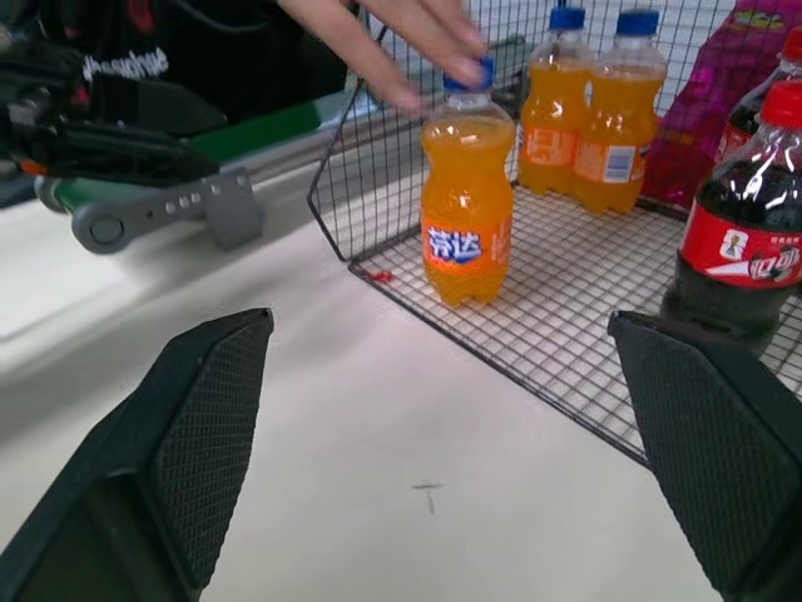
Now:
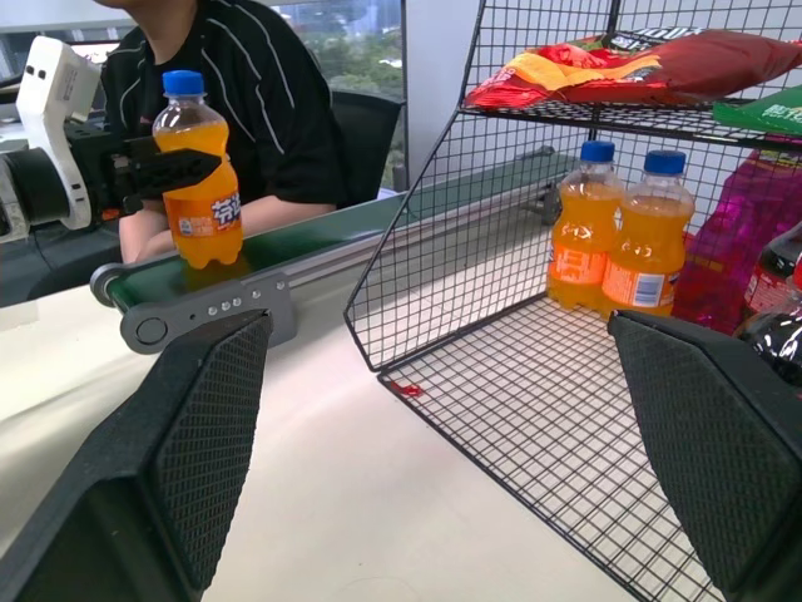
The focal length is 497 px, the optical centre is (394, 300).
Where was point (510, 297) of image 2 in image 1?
hidden
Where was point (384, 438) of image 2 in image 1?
[358, 321]
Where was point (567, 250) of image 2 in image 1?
[537, 129]
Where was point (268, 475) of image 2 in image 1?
hidden
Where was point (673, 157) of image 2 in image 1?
[647, 15]
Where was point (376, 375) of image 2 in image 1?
[347, 265]
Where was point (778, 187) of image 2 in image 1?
[752, 49]
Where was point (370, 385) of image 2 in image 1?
[341, 273]
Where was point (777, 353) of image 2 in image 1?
[741, 193]
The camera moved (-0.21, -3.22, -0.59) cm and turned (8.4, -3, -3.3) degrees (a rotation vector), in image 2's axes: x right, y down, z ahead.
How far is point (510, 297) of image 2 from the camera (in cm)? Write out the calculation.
Match in image 1: hidden, so can't triangulate
Depth by eye ≈ 51.4 cm
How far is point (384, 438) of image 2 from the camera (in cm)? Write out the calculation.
Match in image 1: (358, 321)
Lens distortion: small
Without the rotation = (358, 321) rotated by (-8.4, 3, 3.3) degrees = (380, 393)
Shift in y = 393 - 438 = -45 px
Pixels from centre = 393 - 300 = 93 px
Depth = (focal length · move down - pixels from centre · move ahead) / shift = (497 · (-3.22) - 93 · (-0.59)) / (-45) = (-1600.34 - (-54.87)) / (-45) = -1545.47 / (-45) = 34.3 cm
